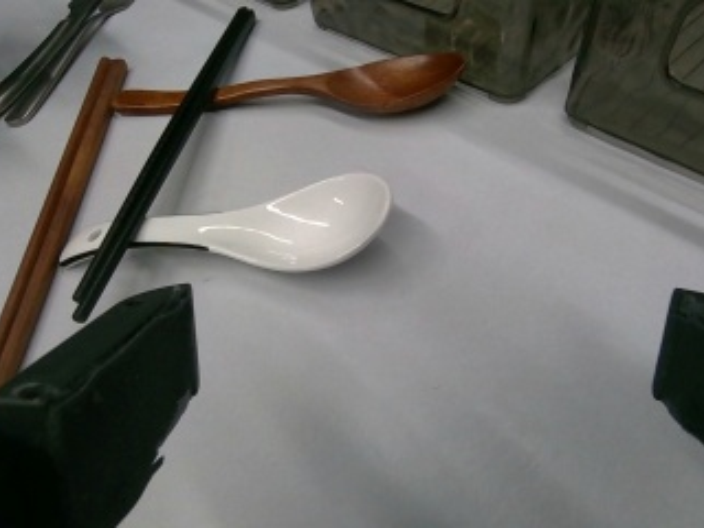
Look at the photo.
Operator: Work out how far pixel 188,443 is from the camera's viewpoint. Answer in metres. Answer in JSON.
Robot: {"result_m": 0.139}
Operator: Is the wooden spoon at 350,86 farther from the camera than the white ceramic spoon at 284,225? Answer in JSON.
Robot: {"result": true}
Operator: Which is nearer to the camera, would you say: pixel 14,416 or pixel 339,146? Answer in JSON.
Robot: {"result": "pixel 14,416"}
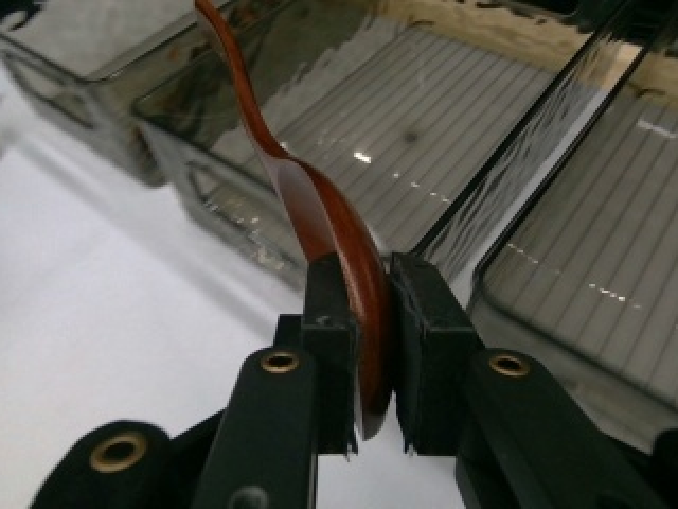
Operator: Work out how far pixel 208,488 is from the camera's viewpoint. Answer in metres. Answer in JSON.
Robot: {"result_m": 0.046}
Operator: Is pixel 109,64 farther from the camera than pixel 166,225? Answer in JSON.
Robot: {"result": true}
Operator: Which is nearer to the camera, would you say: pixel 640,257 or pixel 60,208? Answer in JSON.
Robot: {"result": "pixel 640,257"}
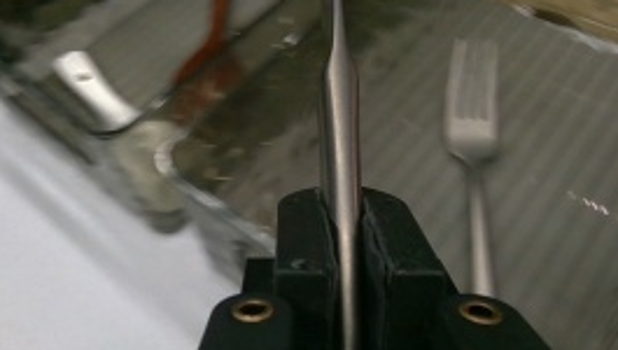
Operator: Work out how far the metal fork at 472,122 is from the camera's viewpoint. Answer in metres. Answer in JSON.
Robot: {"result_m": 0.267}
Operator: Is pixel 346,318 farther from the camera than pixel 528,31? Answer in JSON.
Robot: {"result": false}
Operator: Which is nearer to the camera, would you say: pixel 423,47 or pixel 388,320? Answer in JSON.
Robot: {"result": "pixel 388,320"}
